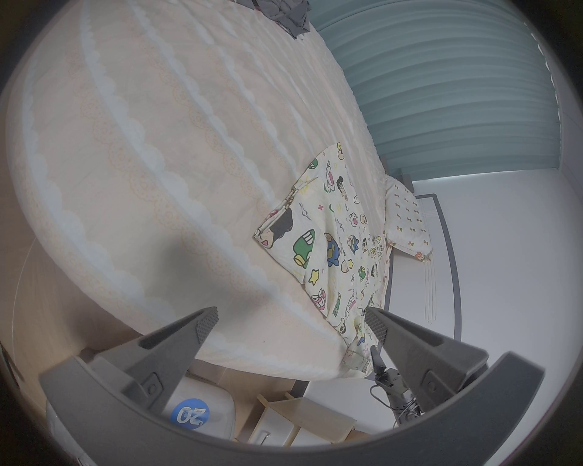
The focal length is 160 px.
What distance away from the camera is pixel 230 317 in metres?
0.132

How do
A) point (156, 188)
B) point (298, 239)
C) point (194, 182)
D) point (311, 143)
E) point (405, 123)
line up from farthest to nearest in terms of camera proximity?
point (405, 123)
point (311, 143)
point (298, 239)
point (194, 182)
point (156, 188)

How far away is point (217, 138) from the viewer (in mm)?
132

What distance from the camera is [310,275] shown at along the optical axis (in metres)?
0.205

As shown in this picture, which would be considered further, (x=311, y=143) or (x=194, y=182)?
(x=311, y=143)

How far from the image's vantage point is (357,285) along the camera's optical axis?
1.302ft

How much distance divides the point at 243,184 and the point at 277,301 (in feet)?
0.453

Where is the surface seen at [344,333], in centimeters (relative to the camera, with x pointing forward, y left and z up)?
(29.4, -11.8, -21.7)

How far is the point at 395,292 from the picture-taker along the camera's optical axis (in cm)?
82.9

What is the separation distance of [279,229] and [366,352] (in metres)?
0.429

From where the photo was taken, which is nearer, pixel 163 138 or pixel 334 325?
pixel 163 138

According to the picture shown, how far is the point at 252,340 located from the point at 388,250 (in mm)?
1006

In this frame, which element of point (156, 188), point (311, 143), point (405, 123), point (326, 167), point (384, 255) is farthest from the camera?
point (405, 123)

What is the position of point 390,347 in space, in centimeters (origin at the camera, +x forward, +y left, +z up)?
(6.2, -5.3, -6.0)

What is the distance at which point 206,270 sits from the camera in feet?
0.397

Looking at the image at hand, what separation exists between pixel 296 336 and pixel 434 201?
1.584m

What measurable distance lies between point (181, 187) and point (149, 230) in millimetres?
42

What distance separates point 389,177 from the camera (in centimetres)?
110.7

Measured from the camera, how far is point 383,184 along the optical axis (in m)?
0.973

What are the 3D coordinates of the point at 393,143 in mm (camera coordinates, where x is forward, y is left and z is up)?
(1238, -1012, 880)

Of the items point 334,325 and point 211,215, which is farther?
point 334,325

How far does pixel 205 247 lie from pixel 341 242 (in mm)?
274

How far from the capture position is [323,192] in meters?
0.219
